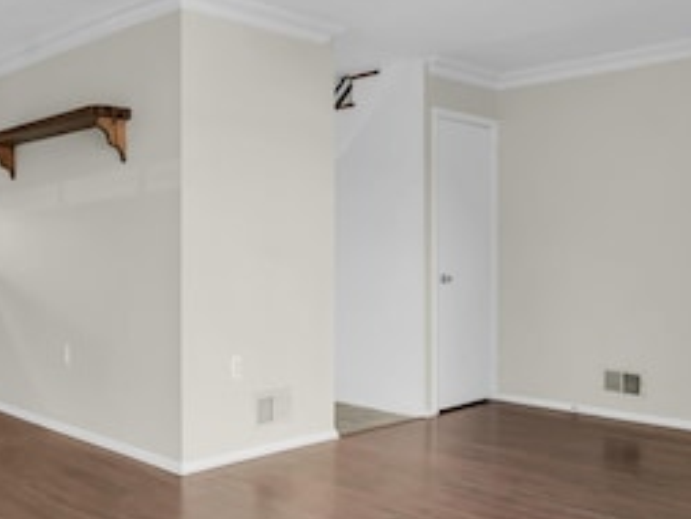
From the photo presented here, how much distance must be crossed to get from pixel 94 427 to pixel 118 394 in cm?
32

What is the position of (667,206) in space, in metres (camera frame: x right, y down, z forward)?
(1.93, -0.32, 5.34)

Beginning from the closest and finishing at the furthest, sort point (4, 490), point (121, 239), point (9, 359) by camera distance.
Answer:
1. point (4, 490)
2. point (121, 239)
3. point (9, 359)

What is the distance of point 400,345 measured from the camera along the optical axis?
5531mm

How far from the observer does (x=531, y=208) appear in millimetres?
5881

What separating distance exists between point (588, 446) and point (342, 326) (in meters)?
1.84

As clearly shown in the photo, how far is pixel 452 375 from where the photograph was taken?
5.67m

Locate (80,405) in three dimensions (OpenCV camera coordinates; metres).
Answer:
(-1.52, 0.83, 4.56)

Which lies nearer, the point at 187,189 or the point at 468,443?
the point at 187,189

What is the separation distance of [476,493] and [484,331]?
7.39 feet

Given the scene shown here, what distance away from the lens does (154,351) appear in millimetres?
4080

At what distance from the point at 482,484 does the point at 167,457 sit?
1.50 m

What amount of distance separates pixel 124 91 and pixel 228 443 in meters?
1.90

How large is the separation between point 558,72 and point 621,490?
114 inches

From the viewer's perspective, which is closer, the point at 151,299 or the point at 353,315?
the point at 151,299

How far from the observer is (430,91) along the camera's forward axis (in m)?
5.43

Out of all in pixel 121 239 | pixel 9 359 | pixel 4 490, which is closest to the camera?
pixel 4 490

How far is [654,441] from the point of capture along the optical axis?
4.94 meters

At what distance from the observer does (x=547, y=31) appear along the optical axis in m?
4.90

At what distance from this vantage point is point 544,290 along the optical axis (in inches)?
229

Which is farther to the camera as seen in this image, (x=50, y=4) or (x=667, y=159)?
(x=667, y=159)

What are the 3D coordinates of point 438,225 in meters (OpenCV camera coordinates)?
(0.58, -0.22, 5.51)

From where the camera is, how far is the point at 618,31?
4942 mm
